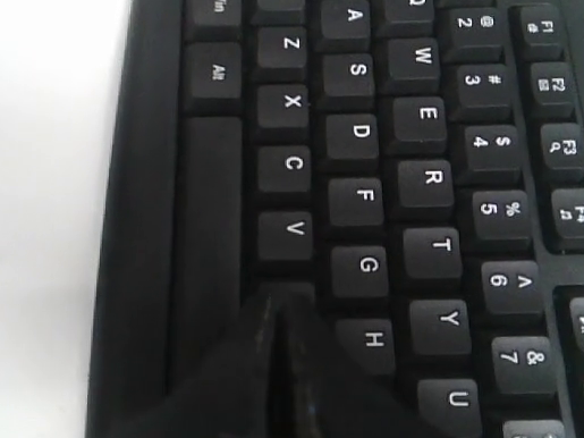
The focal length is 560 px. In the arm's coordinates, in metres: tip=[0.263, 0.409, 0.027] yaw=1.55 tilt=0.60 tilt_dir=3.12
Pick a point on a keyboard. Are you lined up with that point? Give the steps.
Keyboard: pixel (381, 140)
Going straight down, the gripper lands at: (276, 363)
Gap right in the picture: about 0.030 m
Gap up in the picture: about 0.062 m
Picture right, in the arm's axes = (cos(yaw), sin(yaw)) = (cos(1.55), sin(1.55)) = (0.021, 1.000)
Picture up, in the arm's axes = (-sin(yaw), cos(yaw)) = (-1.000, 0.021)
Move = gap right * picture right + gap up * picture up = 0.030 * (0.021, 1.000) + 0.062 * (-1.000, 0.021) = (-0.061, 0.031) m
Target = tip + move = (0.263, 0.409) + (-0.061, 0.031) = (0.202, 0.440) m
Distance to move = sqrt((-0.061)^2 + 0.031^2) = 0.068 m
Lined up (within 0.02 m)? 0.068 >= 0.02, so no
